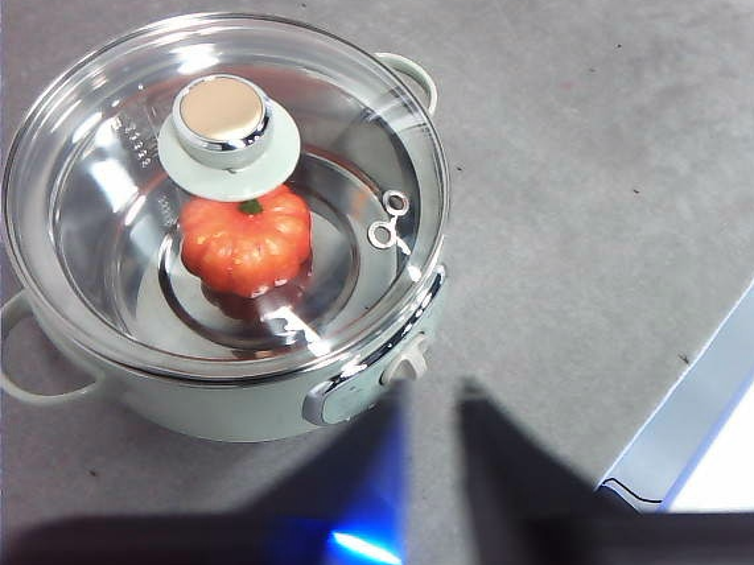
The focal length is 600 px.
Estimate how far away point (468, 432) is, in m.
0.106
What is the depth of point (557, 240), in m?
0.519
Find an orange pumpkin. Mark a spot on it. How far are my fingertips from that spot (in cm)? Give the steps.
Where the fingertips would meet: pixel (431, 397), depth ≈ 13.3 cm
Orange pumpkin: pixel (244, 239), depth ≈ 36.4 cm
Ahead = object depth − fingertip depth = 36.4 − 13.3 = 23.1 cm
Right of the fingertips ≈ -11.3 cm
Down from the fingertips ≈ -4.9 cm
Distance = √(ahead² + right² + down²) = √(23.1² + (-11.3)² + (-4.9)²) = 26.2 cm
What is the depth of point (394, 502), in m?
0.112
